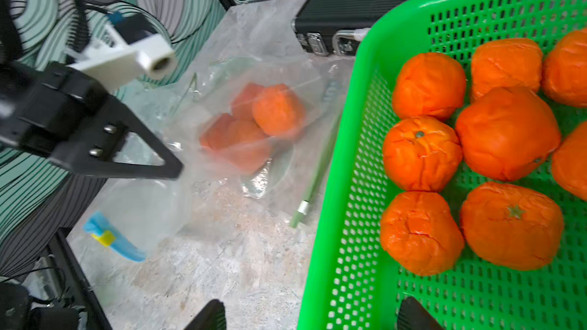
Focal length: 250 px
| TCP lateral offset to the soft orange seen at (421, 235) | 9.1 cm to the right |
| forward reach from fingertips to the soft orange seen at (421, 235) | 9.6 cm |
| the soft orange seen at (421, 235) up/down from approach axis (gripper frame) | 4.6 cm down |
